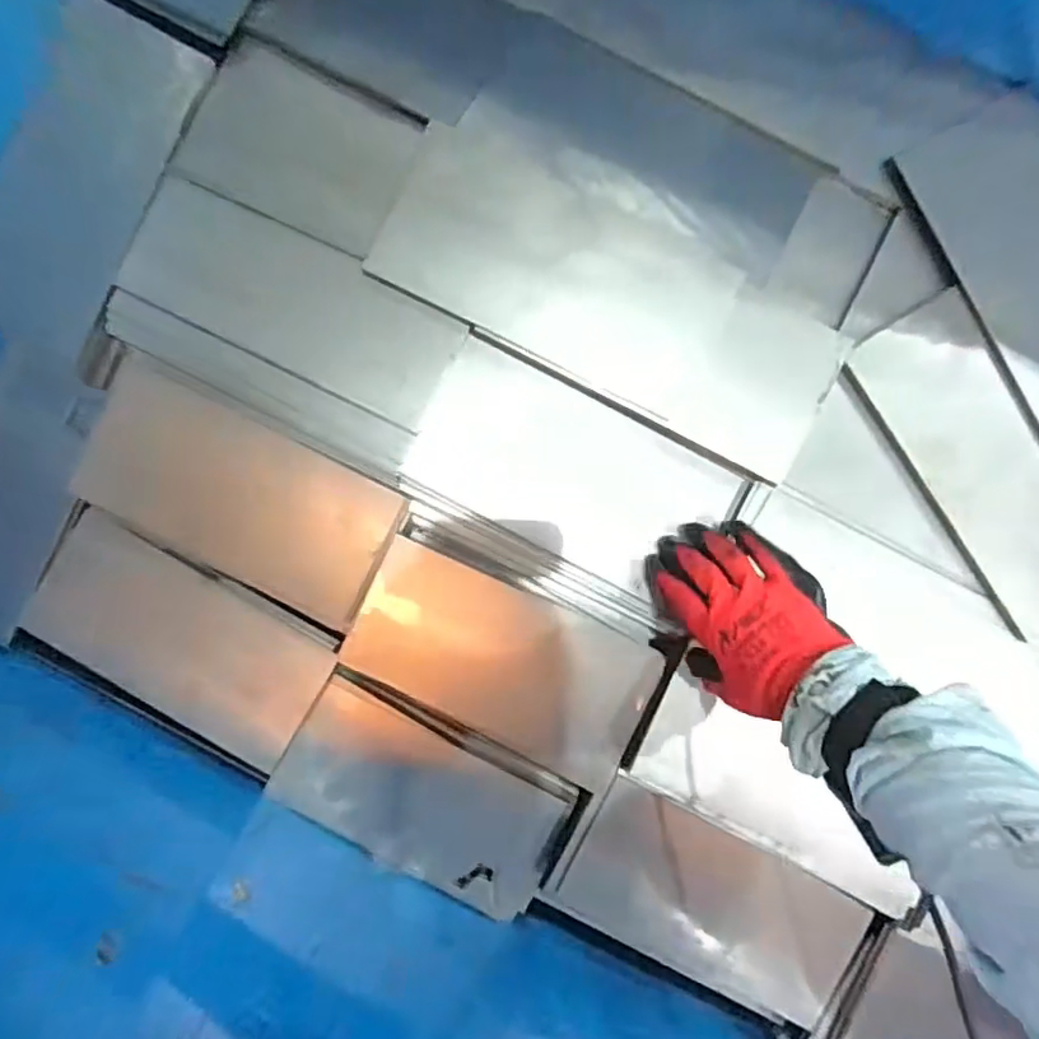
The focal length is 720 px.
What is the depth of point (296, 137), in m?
0.518
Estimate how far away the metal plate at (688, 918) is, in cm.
64.1
